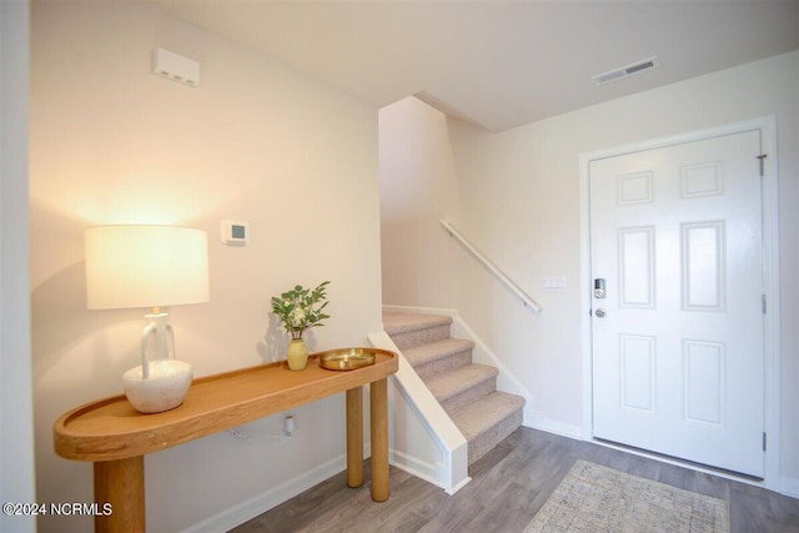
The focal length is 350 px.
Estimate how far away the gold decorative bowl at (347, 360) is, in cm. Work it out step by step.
Edge pixels: (319, 362), (376, 357)
Physical size: about 31.6 cm
Apparent size = sqrt((376 - 319)^2 + (362 - 357)^2) = 57 px
Depth = focal length * physical size / apparent size = 350 * 31.6 / 57 = 194.0 cm
